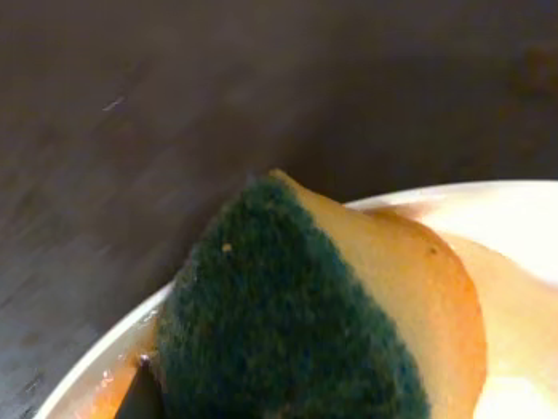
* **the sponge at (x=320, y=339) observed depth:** 7 centimeters.
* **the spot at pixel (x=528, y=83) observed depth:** 10 centimeters.
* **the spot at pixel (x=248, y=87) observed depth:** 10 centimeters.
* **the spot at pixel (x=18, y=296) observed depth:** 10 centimeters.
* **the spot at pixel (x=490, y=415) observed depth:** 10 centimeters.
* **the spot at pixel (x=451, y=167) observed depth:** 10 centimeters.
